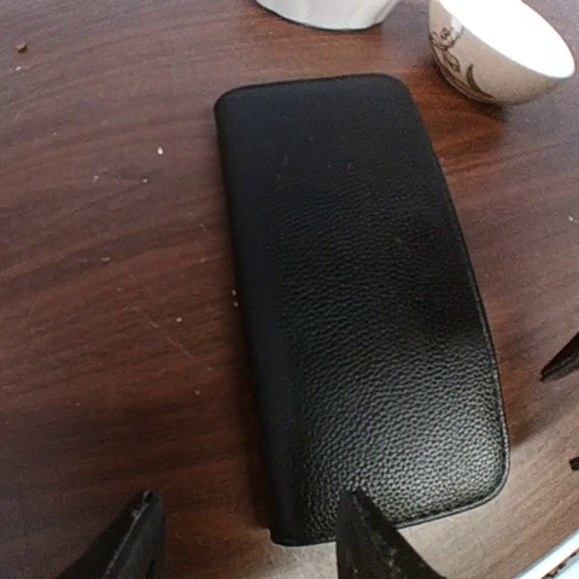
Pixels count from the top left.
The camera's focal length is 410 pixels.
I need to move sideways to line up with the black case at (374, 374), and the move is 4.8 cm right.
To be level with the black case, the gripper must still advance 6.2 cm.
